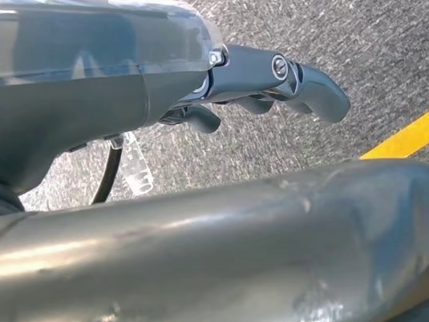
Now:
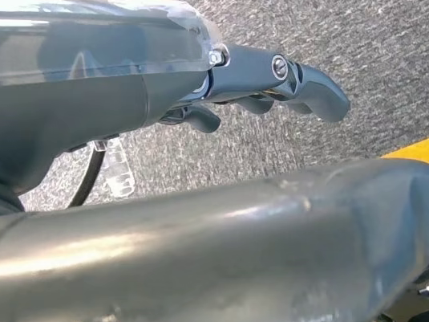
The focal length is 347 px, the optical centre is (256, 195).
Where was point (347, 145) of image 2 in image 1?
[347, 139]
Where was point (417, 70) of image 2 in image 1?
[399, 52]
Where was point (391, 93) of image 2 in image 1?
[379, 79]
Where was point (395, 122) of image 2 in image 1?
[389, 106]
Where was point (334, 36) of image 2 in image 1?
[313, 39]
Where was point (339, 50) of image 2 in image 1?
[320, 50]
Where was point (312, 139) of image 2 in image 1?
[312, 140]
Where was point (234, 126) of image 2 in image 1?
[235, 145]
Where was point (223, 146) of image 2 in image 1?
[228, 166]
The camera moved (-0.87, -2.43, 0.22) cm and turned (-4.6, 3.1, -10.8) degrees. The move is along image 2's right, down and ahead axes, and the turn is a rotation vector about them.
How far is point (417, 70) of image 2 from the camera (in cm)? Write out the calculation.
Same point in image 1: (399, 52)
Lens distortion: small
With the camera's turn undone = (399, 52) rotated by (4.6, -3.1, 10.8) degrees = (409, 51)
Parallax in y = 51 - 70 = -19 px
Pixels from centre = 51 - 195 = -144 px
Depth = (focal length × move down - pixels from centre × move ahead) / parallax = (347 × (-2.43) - (-144) × 0.22) / (-19) = (-843.21 - (-31.68)) / (-19) = -811.53 / (-19) = 42.7 cm
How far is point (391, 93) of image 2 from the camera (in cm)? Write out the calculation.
Same point in image 1: (379, 79)
Lens distortion: small
With the camera's turn undone = (379, 79) rotated by (4.6, -3.1, 10.8) degrees = (384, 74)
Parallax in y = 74 - 93 = -19 px
Pixels from centre = 74 - 195 = -121 px
Depth = (focal length × move down - pixels from centre × move ahead) / parallax = (347 × (-2.43) - (-121) × 0.22) / (-19) = (-843.21 - (-26.62)) / (-19) = -816.59 / (-19) = 43.0 cm
